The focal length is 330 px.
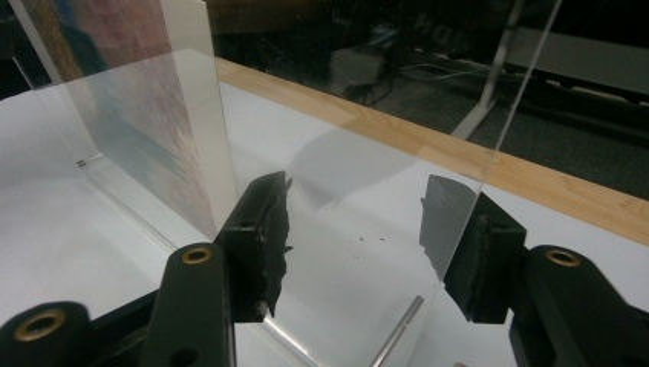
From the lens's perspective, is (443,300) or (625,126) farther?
(625,126)

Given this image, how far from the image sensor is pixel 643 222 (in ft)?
0.996

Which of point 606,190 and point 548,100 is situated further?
point 548,100

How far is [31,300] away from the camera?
0.756 feet

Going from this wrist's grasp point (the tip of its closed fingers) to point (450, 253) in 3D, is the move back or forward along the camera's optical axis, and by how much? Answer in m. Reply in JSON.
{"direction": "back", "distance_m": 0.033}

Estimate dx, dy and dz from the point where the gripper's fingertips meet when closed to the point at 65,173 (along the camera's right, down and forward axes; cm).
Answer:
(-26.8, -1.9, 21.8)

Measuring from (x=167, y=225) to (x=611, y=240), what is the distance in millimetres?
366

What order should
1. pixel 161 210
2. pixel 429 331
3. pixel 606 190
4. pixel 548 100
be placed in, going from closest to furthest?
pixel 429 331, pixel 161 210, pixel 606 190, pixel 548 100

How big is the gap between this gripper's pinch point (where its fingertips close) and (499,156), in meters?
0.327

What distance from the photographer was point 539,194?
0.331 m

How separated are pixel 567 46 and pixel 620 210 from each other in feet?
4.465

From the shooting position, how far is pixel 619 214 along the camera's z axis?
311 millimetres

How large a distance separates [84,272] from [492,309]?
27.9cm

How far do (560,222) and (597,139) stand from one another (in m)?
1.578

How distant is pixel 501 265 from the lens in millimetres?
73

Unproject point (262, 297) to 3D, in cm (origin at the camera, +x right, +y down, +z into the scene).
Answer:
(-1.4, 2.6, 7.8)

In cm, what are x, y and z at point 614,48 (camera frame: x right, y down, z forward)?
(109.8, -51.4, 124.5)

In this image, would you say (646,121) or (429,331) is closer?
(429,331)

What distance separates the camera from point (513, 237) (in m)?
0.072

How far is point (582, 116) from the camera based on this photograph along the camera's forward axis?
5.235ft

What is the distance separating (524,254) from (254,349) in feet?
0.603

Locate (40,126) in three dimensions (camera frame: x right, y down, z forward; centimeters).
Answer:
(-33.8, -7.0, 39.4)

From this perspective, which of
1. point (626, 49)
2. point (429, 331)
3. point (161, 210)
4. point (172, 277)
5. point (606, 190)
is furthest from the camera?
point (626, 49)

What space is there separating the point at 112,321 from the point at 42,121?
0.467 meters

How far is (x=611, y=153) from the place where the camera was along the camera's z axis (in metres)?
1.392

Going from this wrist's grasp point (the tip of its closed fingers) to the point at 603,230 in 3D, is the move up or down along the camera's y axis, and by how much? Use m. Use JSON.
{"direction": "down", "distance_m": 0.030}

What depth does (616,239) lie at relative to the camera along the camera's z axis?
0.880ft
